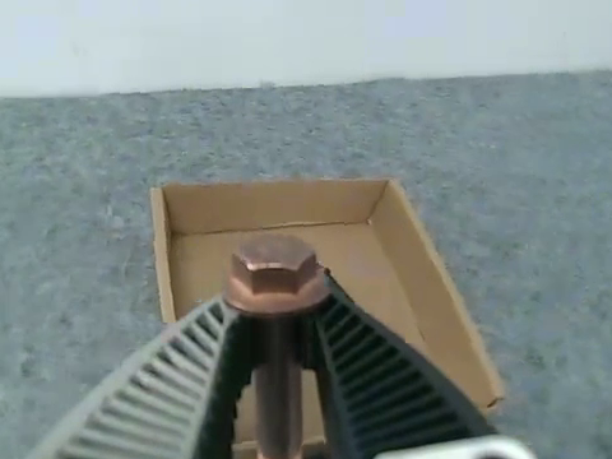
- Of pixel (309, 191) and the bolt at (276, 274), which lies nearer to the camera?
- Closer: the bolt at (276, 274)
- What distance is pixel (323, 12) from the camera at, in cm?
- Around 47.1 cm.
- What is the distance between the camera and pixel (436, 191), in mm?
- Looks like 420 mm.
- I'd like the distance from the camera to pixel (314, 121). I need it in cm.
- I'd say 44.7 cm.
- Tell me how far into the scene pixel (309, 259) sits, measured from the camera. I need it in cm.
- 11.6 cm from the camera.
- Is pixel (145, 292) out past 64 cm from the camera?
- No
